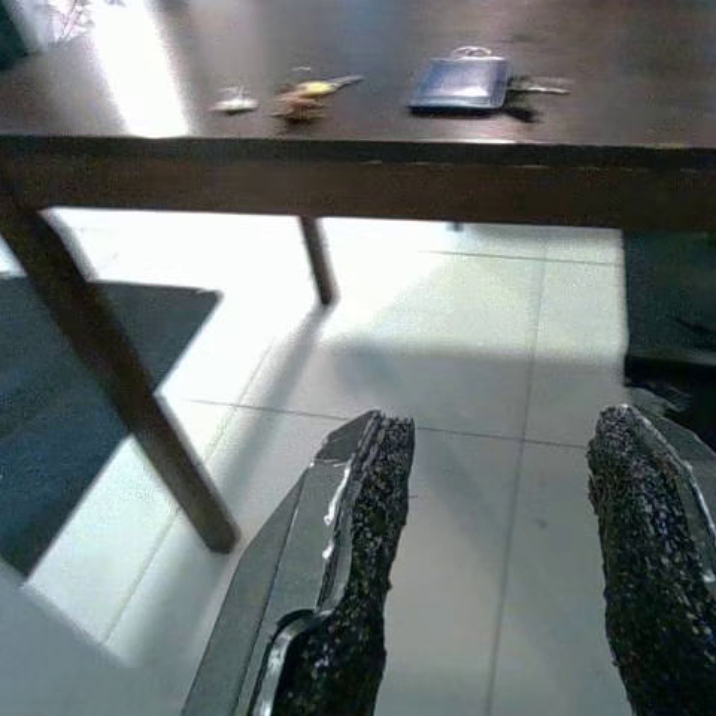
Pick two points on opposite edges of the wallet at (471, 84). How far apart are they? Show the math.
True span ~ 7.3 cm
Edge pixels: (418, 84), (507, 84)
Span in the image = 507 - 418 = 89 px
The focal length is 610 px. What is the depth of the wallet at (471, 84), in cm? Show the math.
Distance from the camera = focal length * true span / span in the image = 610 * 7.3 / 89 = 50.0 cm
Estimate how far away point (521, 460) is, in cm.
113.6
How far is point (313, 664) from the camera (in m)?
0.065
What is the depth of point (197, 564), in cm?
99.6
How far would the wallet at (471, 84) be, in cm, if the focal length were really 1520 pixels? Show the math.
Distance from the camera = focal length * true span / span in the image = 1520 * 7.3 / 89 = 124.7 cm
